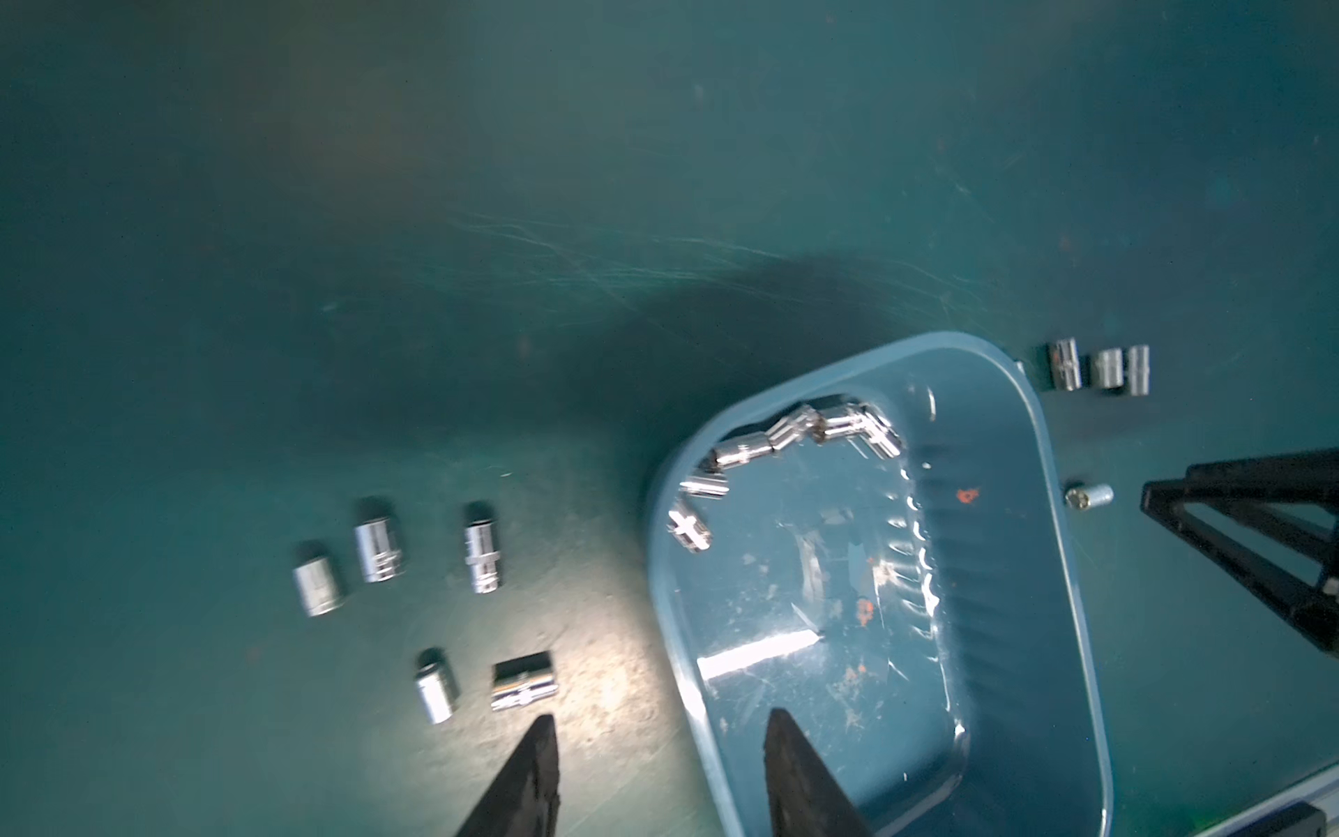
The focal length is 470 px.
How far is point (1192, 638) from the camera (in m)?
0.305
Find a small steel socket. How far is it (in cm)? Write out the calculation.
Pixel: (379, 553)
Edges: (371, 520), (386, 579)
Apparent span = sqrt((386 - 371)^2 + (579 - 520)^2) = 61 px
Physical span: about 2.2 cm
Distance from the camera = focal length * physical span / apparent span = 470 * 2.2 / 61 = 17.0 cm
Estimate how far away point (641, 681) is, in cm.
21.1
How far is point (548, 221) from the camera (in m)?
0.190
